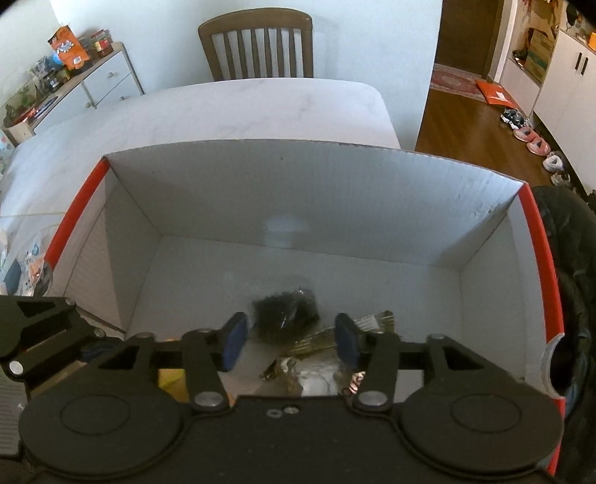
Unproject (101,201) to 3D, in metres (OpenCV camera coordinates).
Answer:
(-0.137, -0.038, 0.164)

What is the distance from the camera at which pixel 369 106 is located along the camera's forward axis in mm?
334

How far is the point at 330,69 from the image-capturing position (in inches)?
36.40

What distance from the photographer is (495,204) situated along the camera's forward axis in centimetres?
13.4

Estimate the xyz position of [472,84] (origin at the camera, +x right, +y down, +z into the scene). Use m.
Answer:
(1.649, -1.554, 1.779)

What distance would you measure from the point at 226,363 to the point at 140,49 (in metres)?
1.378

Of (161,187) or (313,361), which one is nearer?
(313,361)

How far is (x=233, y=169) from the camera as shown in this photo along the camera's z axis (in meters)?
0.161

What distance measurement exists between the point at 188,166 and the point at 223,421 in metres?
0.156

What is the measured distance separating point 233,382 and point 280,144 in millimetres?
159

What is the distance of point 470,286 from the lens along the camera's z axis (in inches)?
7.05

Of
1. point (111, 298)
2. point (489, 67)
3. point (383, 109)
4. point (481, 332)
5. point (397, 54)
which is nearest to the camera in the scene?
point (481, 332)

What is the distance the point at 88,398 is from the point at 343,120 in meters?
0.361

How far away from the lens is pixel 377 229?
0.185 metres

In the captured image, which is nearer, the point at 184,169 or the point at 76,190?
the point at 184,169

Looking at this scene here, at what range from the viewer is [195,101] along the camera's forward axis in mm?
386

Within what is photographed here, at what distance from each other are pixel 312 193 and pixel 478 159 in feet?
5.494

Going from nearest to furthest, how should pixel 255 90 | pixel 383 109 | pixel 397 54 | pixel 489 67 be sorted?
pixel 383 109 < pixel 255 90 < pixel 397 54 < pixel 489 67

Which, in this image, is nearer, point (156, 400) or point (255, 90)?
point (156, 400)

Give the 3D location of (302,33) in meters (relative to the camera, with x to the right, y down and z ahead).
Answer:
(0.036, -0.730, 0.705)

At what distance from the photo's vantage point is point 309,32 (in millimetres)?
695

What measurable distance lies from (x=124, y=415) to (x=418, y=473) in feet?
0.188

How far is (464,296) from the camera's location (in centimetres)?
18.6
